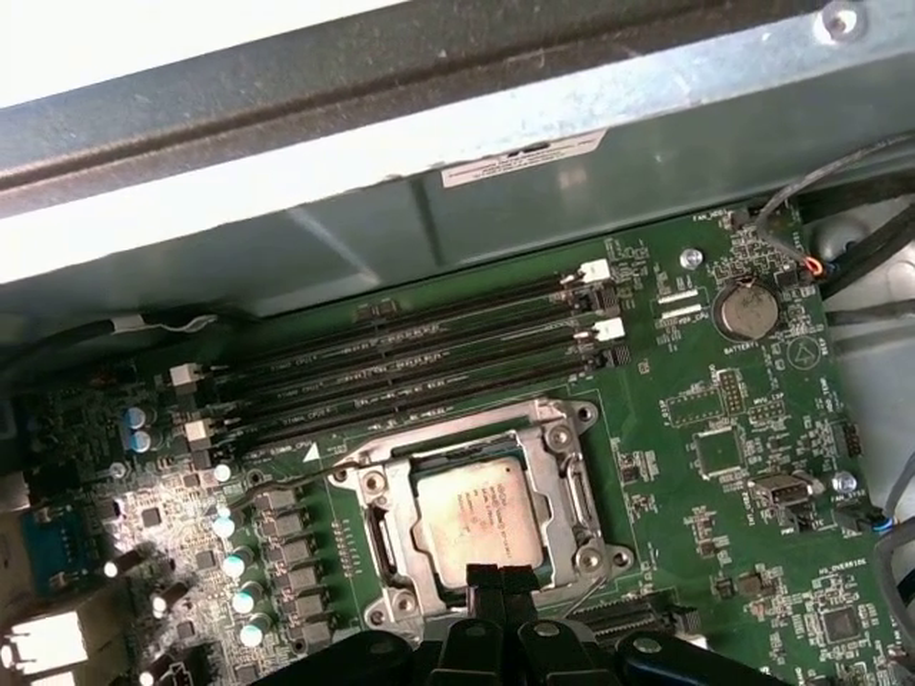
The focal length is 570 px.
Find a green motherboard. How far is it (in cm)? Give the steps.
Pixel: (665, 346)
Endpoints: (46, 594), (856, 436)
Size in the image = √((856 - 46)² + (594 - 436)²) = 825 px
Actual size ≈ 30.1 cm
Depth = focal length · actual size / size in the image = 570 · 30.1 / 825 = 20.8 cm
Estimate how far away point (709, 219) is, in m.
0.21
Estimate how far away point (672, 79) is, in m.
0.06
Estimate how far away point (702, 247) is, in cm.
21.0
